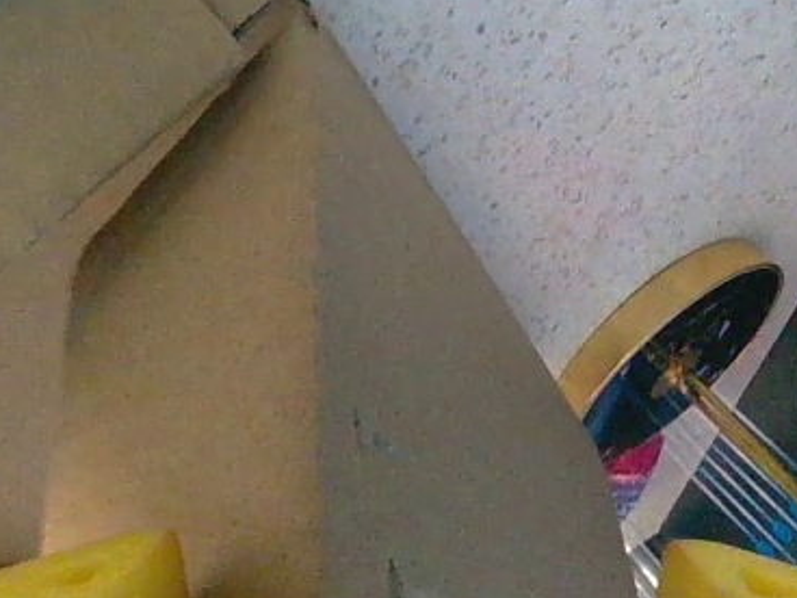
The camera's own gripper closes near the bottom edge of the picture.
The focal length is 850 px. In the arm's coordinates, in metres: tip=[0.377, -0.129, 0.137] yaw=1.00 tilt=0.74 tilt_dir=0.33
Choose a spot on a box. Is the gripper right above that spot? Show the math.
Box: pixel (323, 469)
Spot straight below the gripper: (281, 384)
Error right in the image ≈ -0.003 m
Error up in the image ≈ 0.006 m, ignoring height (the point only appears below the landing spot because of the viewpoint)
Image right, in the arm's axes = (cos(yaw), sin(yaw)) = (cos(1.00), sin(1.00)) = (0.540, 0.841)
Image up, in the arm's axes = (-sin(yaw), cos(yaw)) = (-0.841, 0.540)
Move = error right × image right + error up × image up = -0.003 × (0.540, 0.841) + 0.006 × (-0.841, 0.540) = (-0.007, 0.001) m
Target = tip + move = (0.377, -0.129) + (-0.007, 0.001) = (0.370, -0.128) m
Distance to move = √((-0.007)² + 0.001²) = 0.007 m
Lined up (within 0.02 m)? 0.007 < 0.02, so yes
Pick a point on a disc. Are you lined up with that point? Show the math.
Disc: pixel (683, 323)
Spot straight below the gripper: (281, 384)
Error right in the image ≈ 0.222 m
Error up in the image ≈ -0.247 m, ignoring height (the point only appears above the landing spot because of the viewpoint)
Image right, in the arm's axes = (cos(yaw), sin(yaw)) = (cos(1.00), sin(1.00)) = (0.540, 0.841)
Image up, in the arm's axes = (-sin(yaw), cos(yaw)) = (-0.841, 0.540)
Move = error right × image right + error up × image up = 0.222 × (0.540, 0.841) + (-0.247) × (-0.841, 0.540) = (0.328, 0.053) m
Target = tip + move = (0.377, -0.129) + (0.328, 0.053) = (0.705, -0.076) m
Distance to move = √(0.328² + 0.053²) = 0.332 m
Lined up (within 0.02 m)? 0.332 ≥ 0.02, so no
